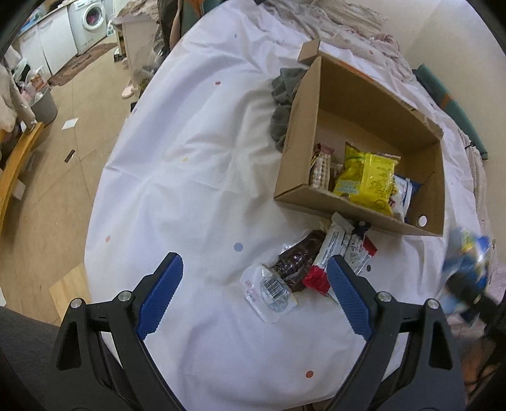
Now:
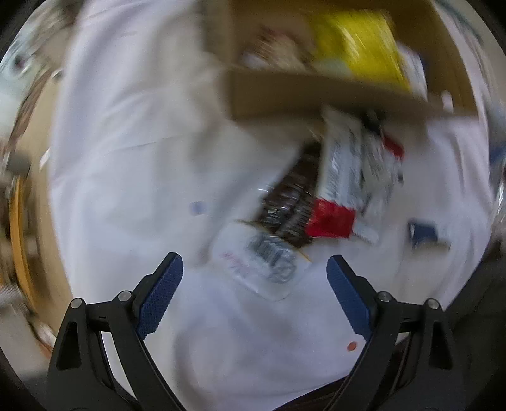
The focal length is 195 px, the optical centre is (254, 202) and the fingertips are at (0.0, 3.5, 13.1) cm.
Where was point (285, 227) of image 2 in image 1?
[289, 277]
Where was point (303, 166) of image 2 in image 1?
[310, 244]
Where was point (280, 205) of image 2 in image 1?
[290, 262]
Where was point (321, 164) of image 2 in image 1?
[322, 247]
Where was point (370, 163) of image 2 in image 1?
[351, 253]
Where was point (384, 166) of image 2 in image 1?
[359, 256]
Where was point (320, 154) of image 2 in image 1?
[323, 240]
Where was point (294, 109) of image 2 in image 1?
[315, 208]
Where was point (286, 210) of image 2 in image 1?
[292, 267]
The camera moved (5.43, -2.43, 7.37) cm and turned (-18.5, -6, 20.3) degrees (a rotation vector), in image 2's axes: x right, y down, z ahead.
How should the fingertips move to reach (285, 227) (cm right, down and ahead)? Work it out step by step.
Same point in image 1: (289, 277)
Lens distortion: too large to triangulate
Estimated depth ≈ 13.9 cm
Right of the camera = (x − centre x) × depth / focal length = (285 − 254) × 13.9 / 195 = 2.2 cm
Down from the camera = (y − centre y) × depth / focal length = (227 − 202) × 13.9 / 195 = 1.8 cm
Offset = (right, down, depth) − fingertips = (2.2, 1.8, 13.9) − (0.0, 3.5, 13.1) = (2.2, -1.7, 0.8) cm
Would closing now pinch that exact spot? maybe
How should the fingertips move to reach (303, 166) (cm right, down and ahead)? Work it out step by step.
Same point in image 1: (310, 244)
Lens distortion: too large to triangulate
Estimated depth ≈ 14.4 cm
Right of the camera ≈ 3.8 cm
Down from the camera ≈ -2.8 cm
Offset = (right, down, depth) − fingertips = (3.8, -2.8, 14.4) − (0.0, 3.5, 13.1) = (3.8, -6.3, 1.3) cm
Would closing now pinch that exact spot? no
